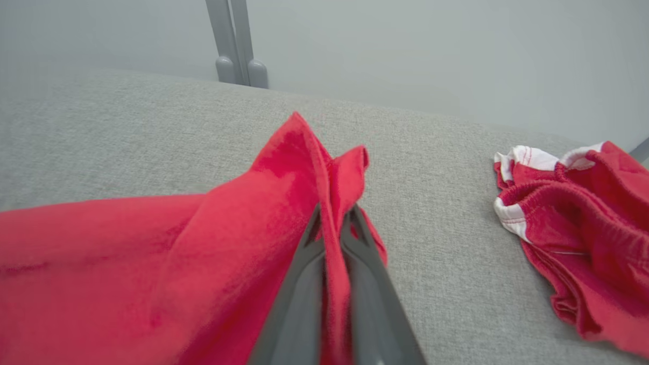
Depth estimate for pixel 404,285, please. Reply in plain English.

Pixel 404,285 appears at a camera distance of 15.6 centimeters.

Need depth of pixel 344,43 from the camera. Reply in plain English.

The camera's distance to pixel 344,43 comes out to 51.3 centimeters.

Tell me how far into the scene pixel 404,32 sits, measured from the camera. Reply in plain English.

From the lens, pixel 404,32 is about 48.5 centimeters away.

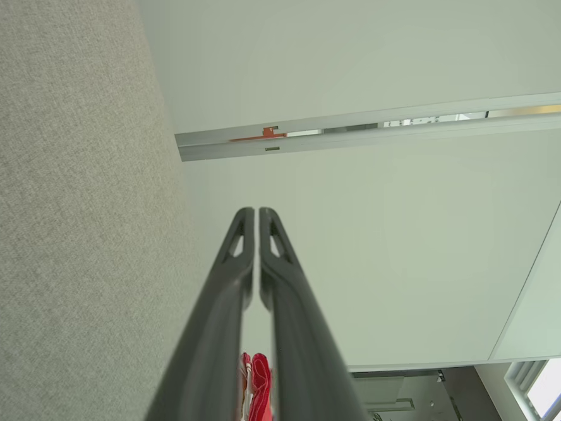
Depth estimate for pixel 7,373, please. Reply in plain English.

Pixel 7,373 appears at a camera distance of 14.0 centimeters.

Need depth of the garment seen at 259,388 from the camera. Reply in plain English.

The camera's distance to the garment seen at 259,388 comes out to 61.5 centimeters.

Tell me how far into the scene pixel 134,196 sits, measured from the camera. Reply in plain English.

From the lens, pixel 134,196 is about 26.7 centimeters away.

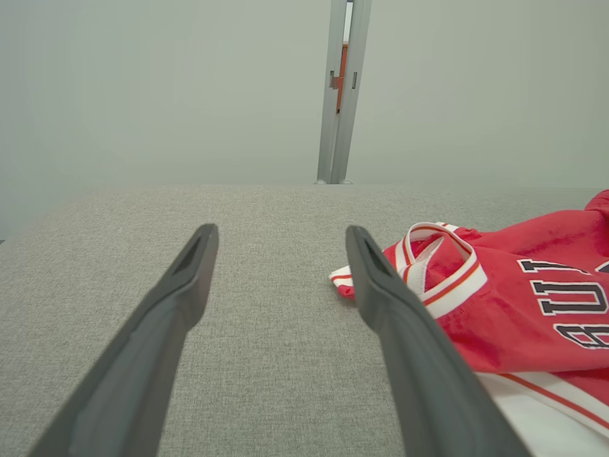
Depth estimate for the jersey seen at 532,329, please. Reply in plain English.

The jersey seen at 532,329 appears at a camera distance of 21.4 centimeters.

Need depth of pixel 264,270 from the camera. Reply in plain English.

The camera's distance to pixel 264,270 comes out to 29.0 centimeters.

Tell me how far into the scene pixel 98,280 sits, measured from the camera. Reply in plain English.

From the lens, pixel 98,280 is about 26.6 centimeters away.

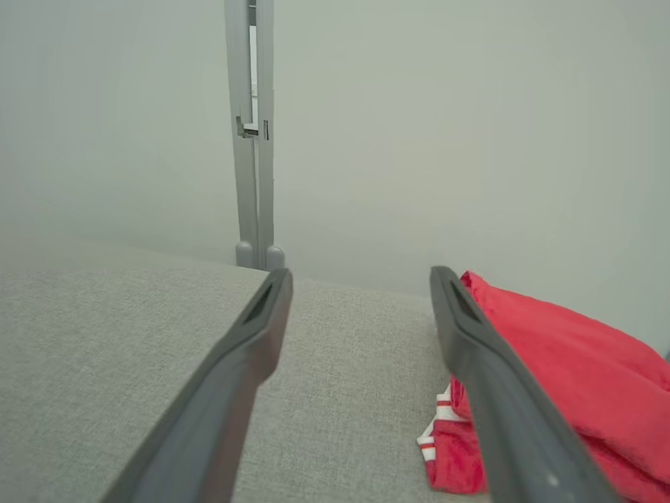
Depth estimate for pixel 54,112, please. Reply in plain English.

Pixel 54,112 appears at a camera distance of 70.3 centimeters.

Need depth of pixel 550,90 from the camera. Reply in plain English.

The camera's distance to pixel 550,90 comes out to 53.9 centimeters.

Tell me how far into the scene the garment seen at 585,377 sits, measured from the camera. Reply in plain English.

From the lens, the garment seen at 585,377 is about 23.0 centimeters away.

